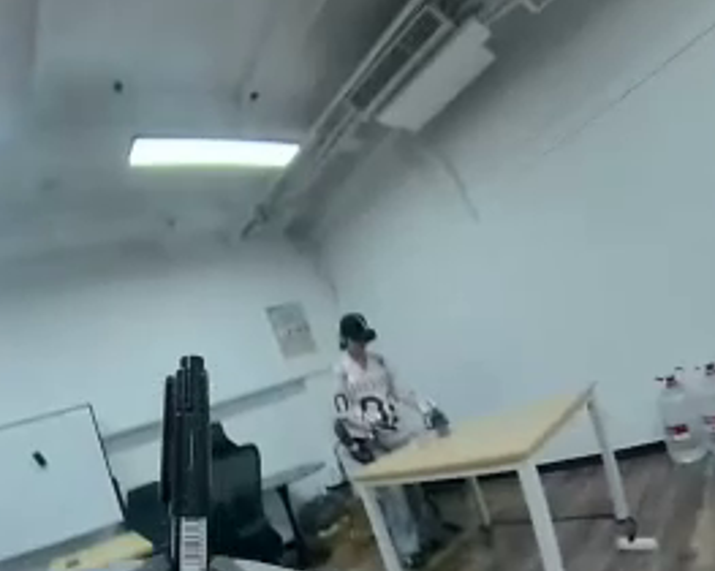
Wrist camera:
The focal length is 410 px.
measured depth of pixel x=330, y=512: 3.27 meters
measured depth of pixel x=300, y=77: 3.29 meters
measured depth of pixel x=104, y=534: 2.21 meters
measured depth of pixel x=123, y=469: 2.59 meters
